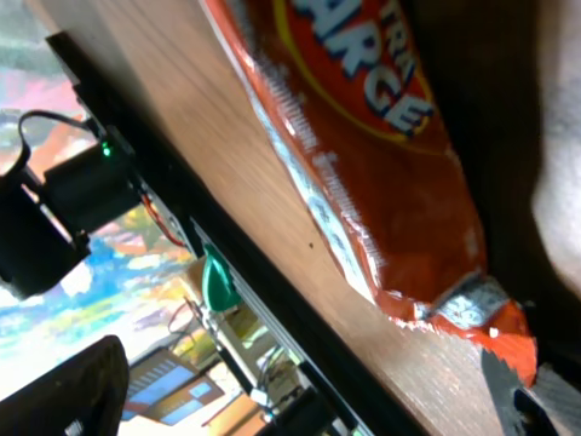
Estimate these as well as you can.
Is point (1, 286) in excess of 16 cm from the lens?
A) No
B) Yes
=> B) Yes
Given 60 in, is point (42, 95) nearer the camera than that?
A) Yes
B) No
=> A) Yes
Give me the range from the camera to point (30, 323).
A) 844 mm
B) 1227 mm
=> B) 1227 mm
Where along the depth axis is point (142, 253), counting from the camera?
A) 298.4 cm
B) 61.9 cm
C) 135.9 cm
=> C) 135.9 cm
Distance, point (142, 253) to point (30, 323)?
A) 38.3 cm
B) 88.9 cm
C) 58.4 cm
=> A) 38.3 cm
